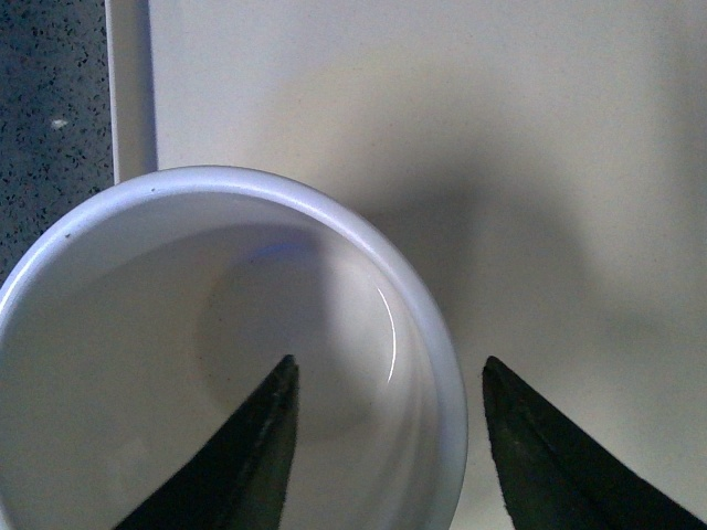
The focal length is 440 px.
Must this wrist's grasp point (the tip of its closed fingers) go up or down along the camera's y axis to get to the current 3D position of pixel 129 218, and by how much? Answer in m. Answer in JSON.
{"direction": "up", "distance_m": 0.033}

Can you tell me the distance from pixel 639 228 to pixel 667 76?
2.12 inches

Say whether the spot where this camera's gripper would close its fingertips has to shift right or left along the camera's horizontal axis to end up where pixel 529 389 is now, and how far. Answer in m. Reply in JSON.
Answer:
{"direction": "right", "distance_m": 0.027}

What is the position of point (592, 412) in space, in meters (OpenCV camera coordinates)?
(0.083, 0.049, 0.152)

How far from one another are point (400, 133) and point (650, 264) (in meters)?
0.098

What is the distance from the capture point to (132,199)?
80 millimetres

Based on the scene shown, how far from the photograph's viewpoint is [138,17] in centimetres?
16.3

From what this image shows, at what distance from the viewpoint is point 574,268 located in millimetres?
153

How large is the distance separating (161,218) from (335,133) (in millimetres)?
82

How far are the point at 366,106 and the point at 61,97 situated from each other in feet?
0.384

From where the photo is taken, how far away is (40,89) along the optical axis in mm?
168

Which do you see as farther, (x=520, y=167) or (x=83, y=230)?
(x=520, y=167)

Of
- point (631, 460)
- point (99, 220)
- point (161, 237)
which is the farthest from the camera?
point (631, 460)

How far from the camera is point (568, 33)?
0.504 feet

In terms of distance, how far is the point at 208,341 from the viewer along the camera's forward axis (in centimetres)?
15.7

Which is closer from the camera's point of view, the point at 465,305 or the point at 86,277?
the point at 86,277

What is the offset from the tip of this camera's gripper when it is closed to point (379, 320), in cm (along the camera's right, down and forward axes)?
(0.1, -0.5, 5.5)

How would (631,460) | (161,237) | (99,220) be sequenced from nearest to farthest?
1. (99,220)
2. (161,237)
3. (631,460)

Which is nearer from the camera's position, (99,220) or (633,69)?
(99,220)

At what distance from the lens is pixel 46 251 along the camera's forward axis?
3.30 inches

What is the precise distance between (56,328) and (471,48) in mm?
153

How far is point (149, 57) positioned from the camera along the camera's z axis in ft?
0.535

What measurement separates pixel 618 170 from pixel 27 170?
0.716 feet

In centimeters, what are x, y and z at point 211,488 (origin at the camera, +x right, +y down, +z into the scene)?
(-2.0, 3.1, 6.2)

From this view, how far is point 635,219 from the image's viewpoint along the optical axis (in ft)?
0.499

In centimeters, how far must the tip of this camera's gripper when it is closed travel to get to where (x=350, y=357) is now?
5.6

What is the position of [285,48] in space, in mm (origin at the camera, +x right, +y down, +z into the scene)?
(-25, -81, 158)
